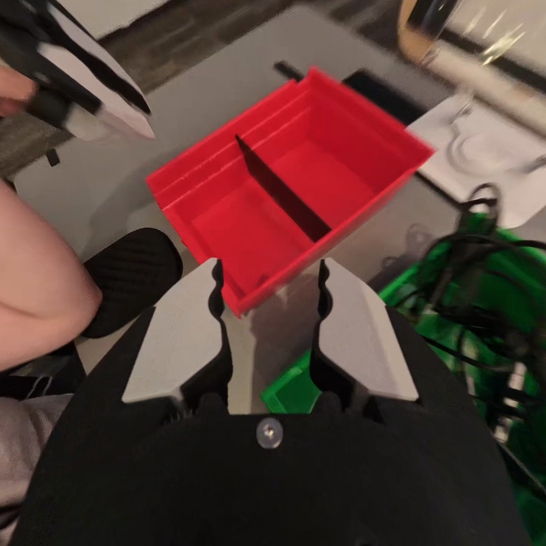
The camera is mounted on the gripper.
the green bin seen at 289,393 depth estimate	290 mm
distance camera to the spot at 128,317	338 mm
z offset the white sheet seen at 487,153 from the spot at 424,398	290 mm
the red bin seen at 236,233 range from camera	369 mm
